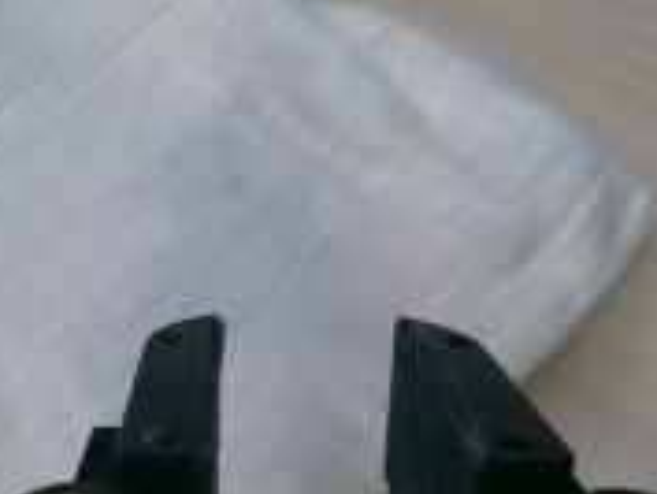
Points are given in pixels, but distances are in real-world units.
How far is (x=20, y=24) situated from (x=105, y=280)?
0.10 m

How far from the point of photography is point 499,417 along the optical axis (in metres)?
0.08

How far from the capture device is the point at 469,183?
8.12 inches

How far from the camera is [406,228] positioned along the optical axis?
0.647 ft

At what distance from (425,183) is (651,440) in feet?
0.26

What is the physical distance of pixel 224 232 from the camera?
0.20 metres

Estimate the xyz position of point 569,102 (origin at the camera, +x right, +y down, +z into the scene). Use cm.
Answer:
(6.2, -3.7, 22.4)

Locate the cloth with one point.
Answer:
[72, 157]

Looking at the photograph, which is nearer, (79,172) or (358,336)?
(358,336)

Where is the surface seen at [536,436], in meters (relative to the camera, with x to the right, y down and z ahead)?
(0.019, 0.018, 0.076)

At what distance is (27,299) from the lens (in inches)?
7.14

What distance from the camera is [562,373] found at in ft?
0.57

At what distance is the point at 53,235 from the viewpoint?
19.3 cm

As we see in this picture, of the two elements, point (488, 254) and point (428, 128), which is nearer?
point (488, 254)

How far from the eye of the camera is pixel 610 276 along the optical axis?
0.19m

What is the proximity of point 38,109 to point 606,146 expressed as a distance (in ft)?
0.49

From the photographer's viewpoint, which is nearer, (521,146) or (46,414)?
(46,414)

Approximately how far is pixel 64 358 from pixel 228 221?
0.05m
